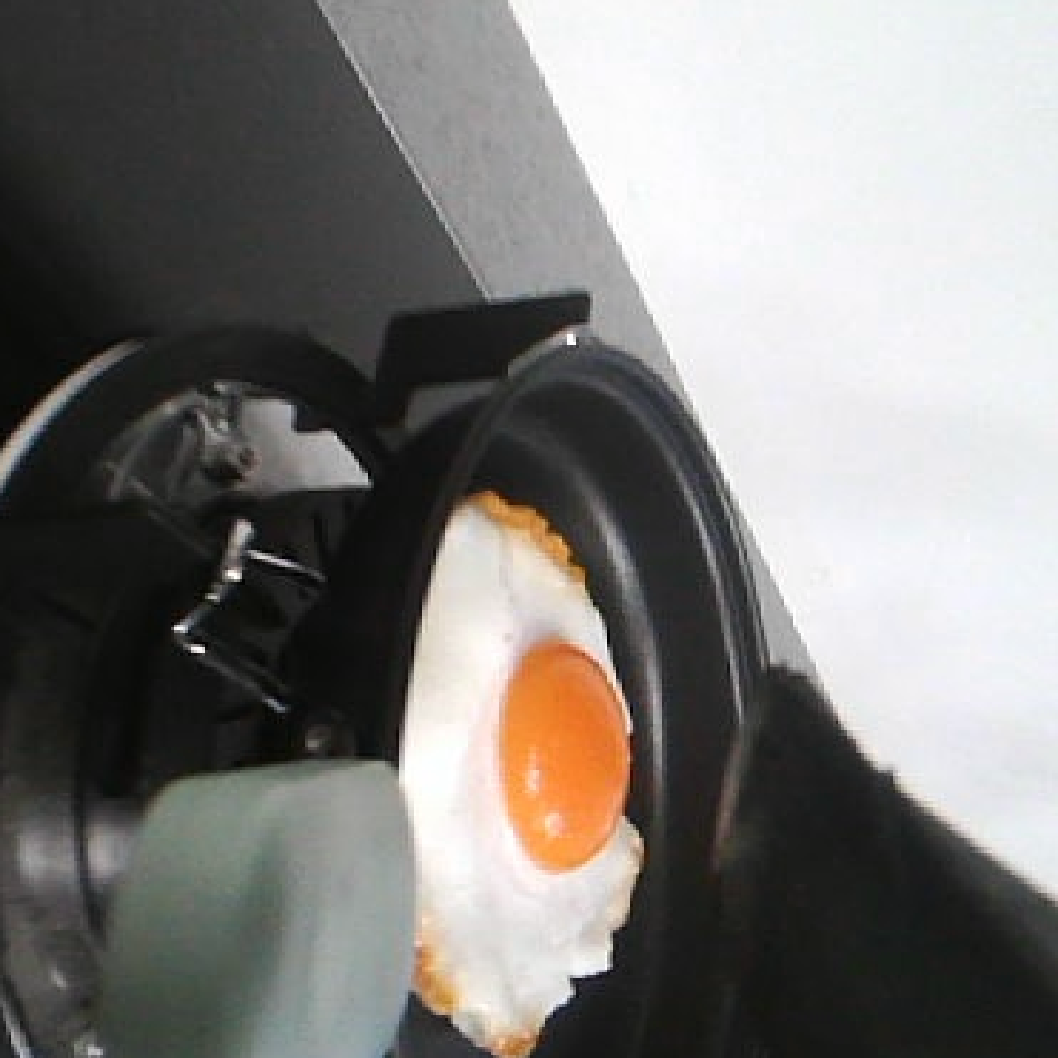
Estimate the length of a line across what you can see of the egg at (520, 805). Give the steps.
Physical size: about 9.3 cm
Edge pixels: (499, 496), (537, 1040)
Size in the image = sqrt((537 - 499)^2 + (1040 - 496)^2) = 545 px
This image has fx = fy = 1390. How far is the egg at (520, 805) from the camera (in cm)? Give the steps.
Depth = focal length * physical size / size in the image = 1390 * 9.3 / 545 = 23.7 cm
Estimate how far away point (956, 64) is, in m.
0.41
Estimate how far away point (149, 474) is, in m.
0.25
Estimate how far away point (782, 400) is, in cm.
55.9
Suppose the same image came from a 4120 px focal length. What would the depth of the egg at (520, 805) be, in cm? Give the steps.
Depth = focal length * physical size / size in the image = 4120 * 9.3 / 545 = 70.3 cm
